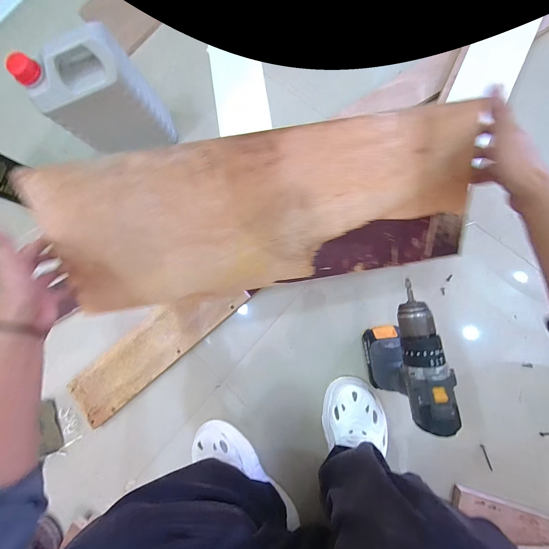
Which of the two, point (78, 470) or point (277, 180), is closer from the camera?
point (277, 180)

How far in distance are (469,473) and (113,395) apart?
739 mm

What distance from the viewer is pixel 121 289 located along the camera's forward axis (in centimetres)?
38.5

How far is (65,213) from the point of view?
347mm

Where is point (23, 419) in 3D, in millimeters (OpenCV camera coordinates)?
(-270, 156, 272)

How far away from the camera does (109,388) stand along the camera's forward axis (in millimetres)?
565

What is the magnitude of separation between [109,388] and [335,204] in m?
0.613

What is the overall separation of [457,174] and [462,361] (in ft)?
1.168

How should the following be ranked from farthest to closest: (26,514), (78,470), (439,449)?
1. (78,470)
2. (439,449)
3. (26,514)

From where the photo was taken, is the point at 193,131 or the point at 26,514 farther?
the point at 193,131

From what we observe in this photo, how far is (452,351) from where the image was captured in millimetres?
506

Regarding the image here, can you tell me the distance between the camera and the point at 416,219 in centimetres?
38.7

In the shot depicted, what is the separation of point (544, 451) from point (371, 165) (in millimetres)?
610

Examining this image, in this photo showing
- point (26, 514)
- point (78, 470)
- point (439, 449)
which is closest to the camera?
point (26, 514)

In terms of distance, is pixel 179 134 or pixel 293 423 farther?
pixel 179 134

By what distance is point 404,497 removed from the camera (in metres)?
0.243

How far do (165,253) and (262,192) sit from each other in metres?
0.170

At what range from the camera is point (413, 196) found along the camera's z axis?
37.2 centimetres

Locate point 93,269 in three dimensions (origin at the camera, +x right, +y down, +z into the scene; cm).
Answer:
(-26.8, -0.8, 37.4)

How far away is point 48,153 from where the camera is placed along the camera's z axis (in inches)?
25.74

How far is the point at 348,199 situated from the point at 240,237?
167mm

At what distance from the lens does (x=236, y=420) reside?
1.774 feet

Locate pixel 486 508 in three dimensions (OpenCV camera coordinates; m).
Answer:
(0.376, 0.413, 0.446)
